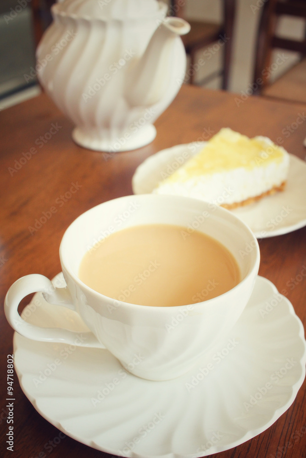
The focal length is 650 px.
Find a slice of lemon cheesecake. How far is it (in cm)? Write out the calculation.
Position in the image: (230, 171)
Opposite edges: (153, 190), (288, 160)
Span in the image = √((288 - 153)² + (190 - 160)²) = 138 px
Physical span ≈ 9.5 cm
Distance from the camera = focal length × physical span / span in the image = 650 × 9.5 / 138 = 44.7 cm
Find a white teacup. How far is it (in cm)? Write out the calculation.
Position in the image: (138, 320)
Opposite edges: (6, 317), (258, 265)
Span in the image = √((258 - 6)² + (317 - 265)²) = 257 px
Physical span ≈ 11.4 cm
Distance from the camera = focal length × physical span / span in the image = 650 × 11.4 / 257 = 28.8 cm
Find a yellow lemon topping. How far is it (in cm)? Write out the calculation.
Position in the image: (230, 155)
Opposite edges: (166, 178), (282, 148)
Span in the image = √((282 - 166)² + (178 - 148)²) = 120 px
Physical span ≈ 8.4 cm
Distance from the camera = focal length × physical span / span in the image = 650 × 8.4 / 120 = 45.5 cm
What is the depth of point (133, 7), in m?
0.460
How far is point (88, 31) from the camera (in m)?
0.464
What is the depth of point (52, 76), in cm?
47.8
